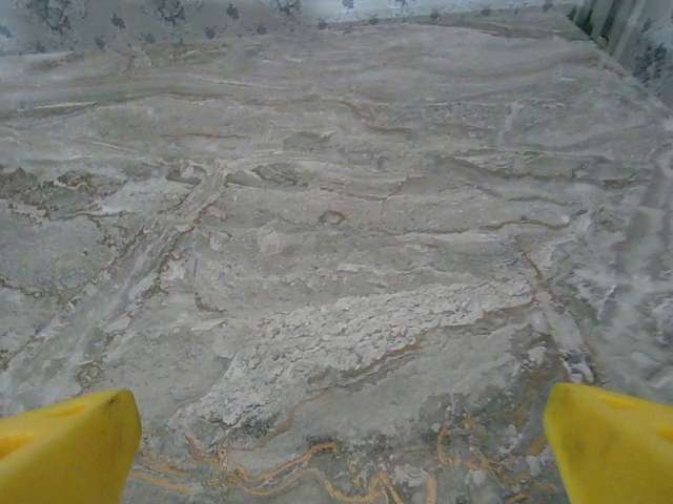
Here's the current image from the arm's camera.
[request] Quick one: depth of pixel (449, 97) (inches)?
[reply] 12.0 in
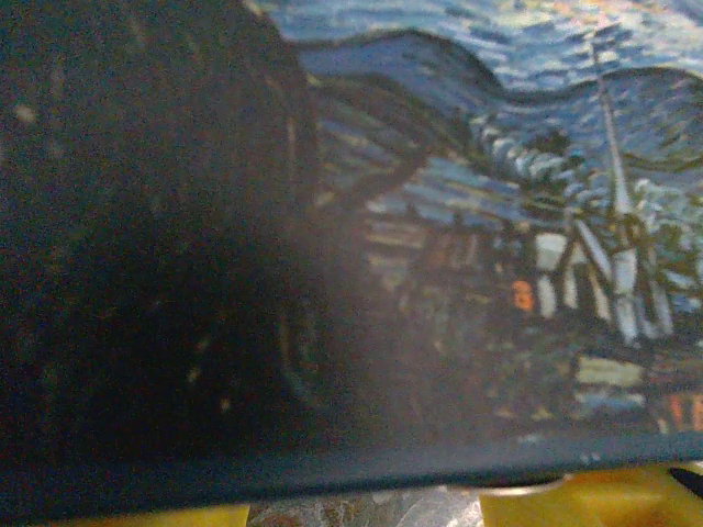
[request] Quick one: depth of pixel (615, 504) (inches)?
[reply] 2.3 in
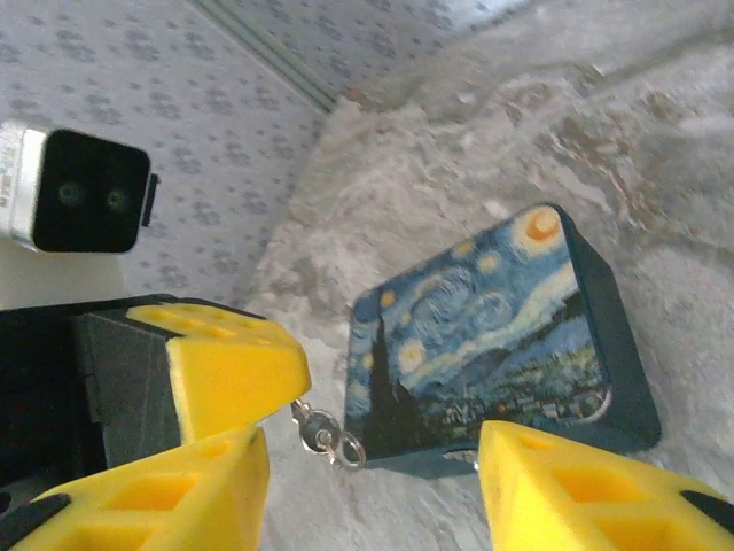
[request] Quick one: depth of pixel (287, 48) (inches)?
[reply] 30.0 in
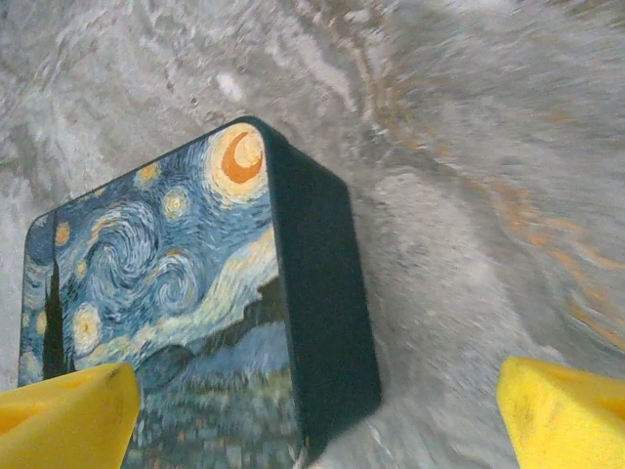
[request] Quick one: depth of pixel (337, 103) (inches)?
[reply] 8.5 in
